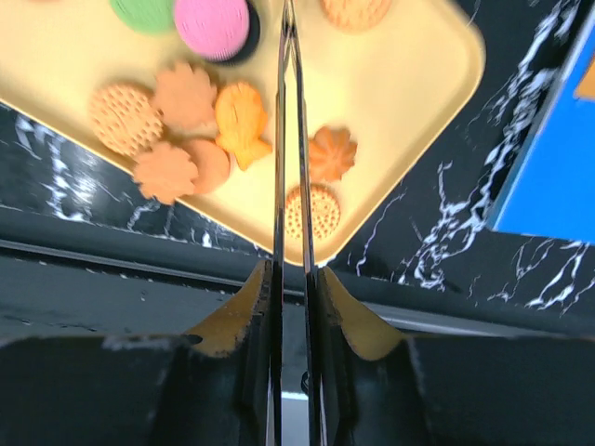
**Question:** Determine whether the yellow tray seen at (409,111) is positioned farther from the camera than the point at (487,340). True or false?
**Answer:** true

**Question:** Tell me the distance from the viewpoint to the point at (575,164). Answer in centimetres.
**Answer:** 30.8 centimetres

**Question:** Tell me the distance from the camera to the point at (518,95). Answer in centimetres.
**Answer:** 28.9 centimetres

